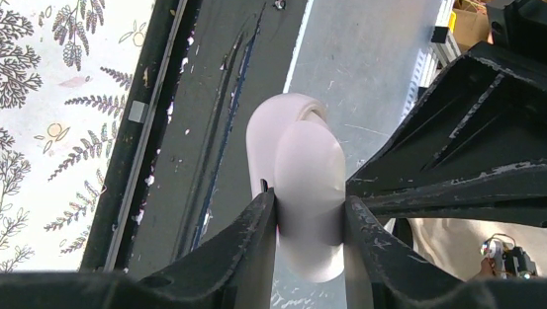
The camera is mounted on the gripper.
* **farther of the point at x=239, y=21 and the point at x=72, y=9:** The point at x=239, y=21.
* **measured distance the point at x=202, y=263 to the point at x=278, y=183:** 1.9 inches.
* **further back: the point at x=50, y=261 or the point at x=278, y=183:** The point at x=50, y=261.
* **range to the point at x=374, y=177:** 6.8 inches.
* **the point at x=191, y=262 distance to camera:** 3.4 inches.
* **3D distance between the point at x=50, y=261 and the point at x=72, y=9:** 5.6 inches.
* **the point at x=202, y=263 range from camera:** 3.4 inches.
